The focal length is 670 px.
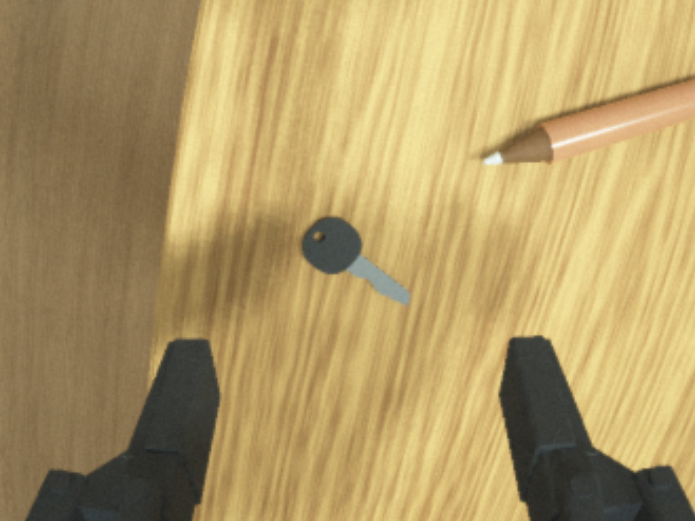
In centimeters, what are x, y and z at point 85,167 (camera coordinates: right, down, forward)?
(-33.9, -11.4, 81.9)

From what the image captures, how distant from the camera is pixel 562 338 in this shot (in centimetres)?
27.2

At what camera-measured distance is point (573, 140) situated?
0.738 ft

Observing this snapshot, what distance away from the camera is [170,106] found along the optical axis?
0.806m

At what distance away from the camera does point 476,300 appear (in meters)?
0.259

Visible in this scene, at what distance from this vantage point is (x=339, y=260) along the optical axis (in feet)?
0.795

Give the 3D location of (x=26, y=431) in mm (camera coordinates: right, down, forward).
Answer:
(-496, 278, 951)

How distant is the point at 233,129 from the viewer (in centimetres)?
22.3

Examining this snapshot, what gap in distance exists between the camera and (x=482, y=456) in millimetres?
289

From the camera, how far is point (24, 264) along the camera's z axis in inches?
33.65
